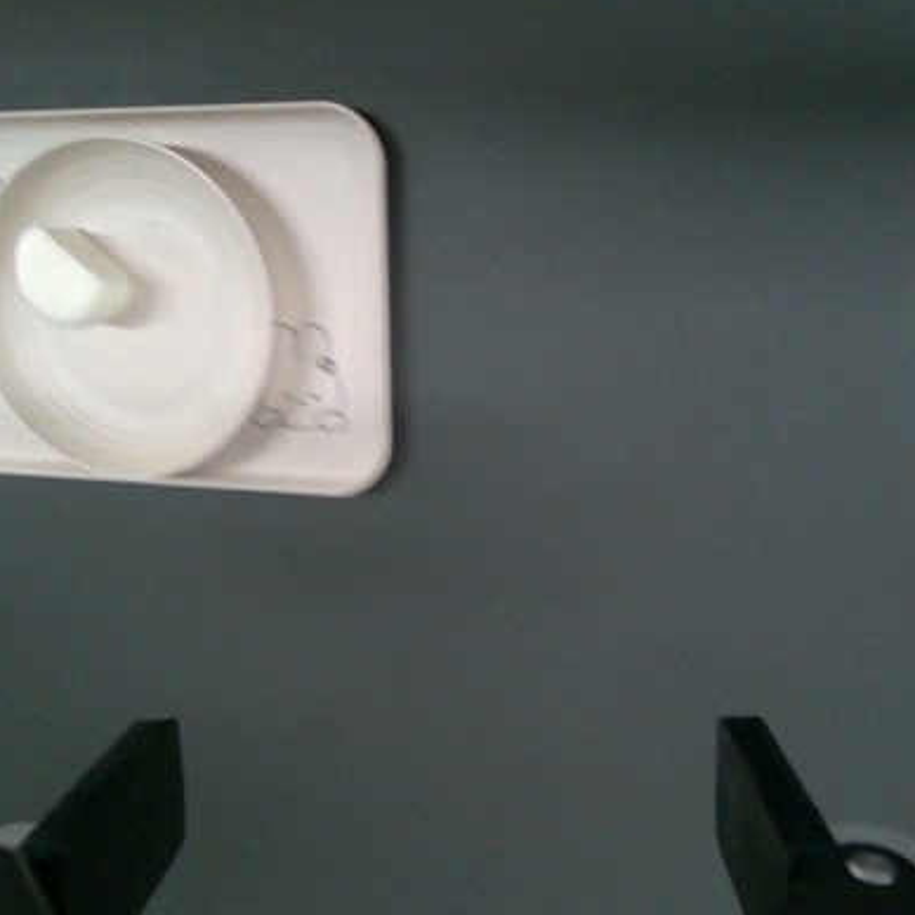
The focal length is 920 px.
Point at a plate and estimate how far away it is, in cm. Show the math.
Location: (147, 390)
Edge pixels: (122, 137), (122, 475)
Size in the image = 475 - 137 = 338 px
Real size: about 20.1 cm
Distance = focal length * real size / size in the image = 920 * 20.1 / 338 = 54.7 cm
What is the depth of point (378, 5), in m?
0.482
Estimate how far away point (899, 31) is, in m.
0.435
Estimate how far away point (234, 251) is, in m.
0.524
